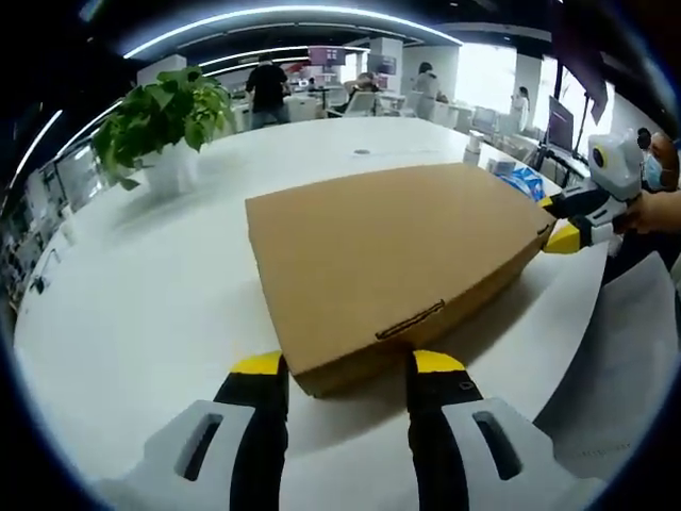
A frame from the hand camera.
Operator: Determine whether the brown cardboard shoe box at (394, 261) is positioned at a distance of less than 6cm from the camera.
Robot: nope
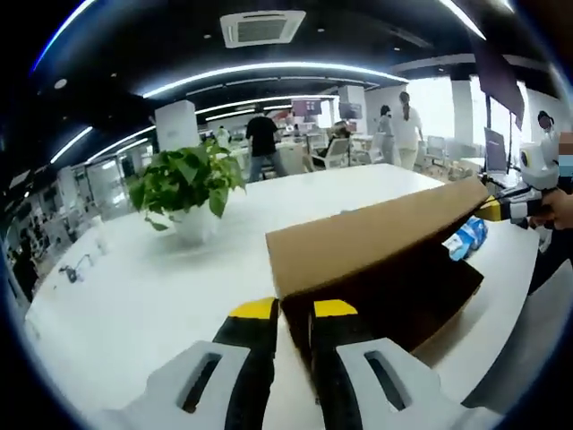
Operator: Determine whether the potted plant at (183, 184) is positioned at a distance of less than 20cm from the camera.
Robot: nope
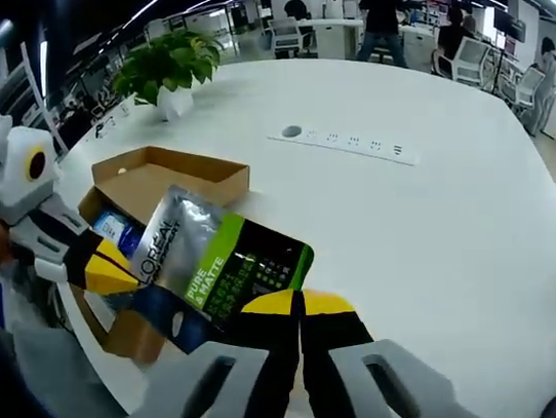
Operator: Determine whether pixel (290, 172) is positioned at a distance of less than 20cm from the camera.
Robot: nope
